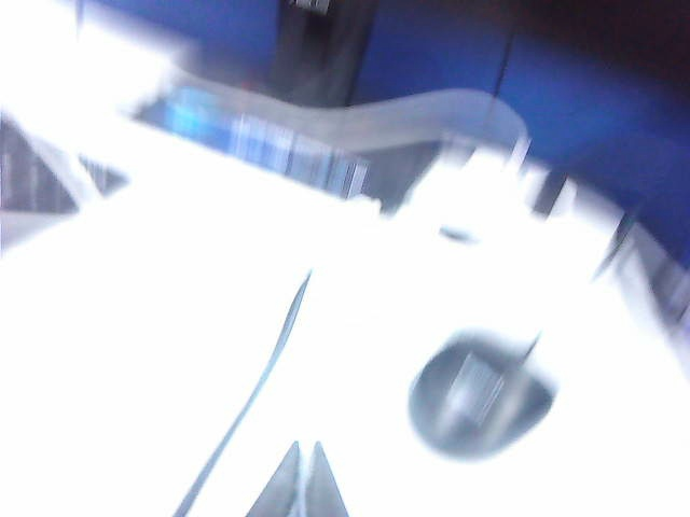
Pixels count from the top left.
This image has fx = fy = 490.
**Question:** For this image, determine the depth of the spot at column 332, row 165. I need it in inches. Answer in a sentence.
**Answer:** The camera sees the spot at column 332, row 165 at a depth of 16.2 inches.

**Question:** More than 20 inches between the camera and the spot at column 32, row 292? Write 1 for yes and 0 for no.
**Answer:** 0

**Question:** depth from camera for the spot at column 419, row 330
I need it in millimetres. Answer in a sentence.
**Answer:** The spot at column 419, row 330 appears at a camera distance of 290 millimetres.

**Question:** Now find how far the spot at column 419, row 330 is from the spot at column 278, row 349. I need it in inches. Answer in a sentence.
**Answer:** Between the spot at column 278, row 349 and the spot at column 419, row 330, the distance is 3.4 inches.

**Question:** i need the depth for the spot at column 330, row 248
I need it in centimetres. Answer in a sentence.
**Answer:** The spot at column 330, row 248 lies at roughly 32.7 centimetres from the camera.

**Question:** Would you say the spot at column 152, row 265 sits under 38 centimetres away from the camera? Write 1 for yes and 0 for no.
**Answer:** 1

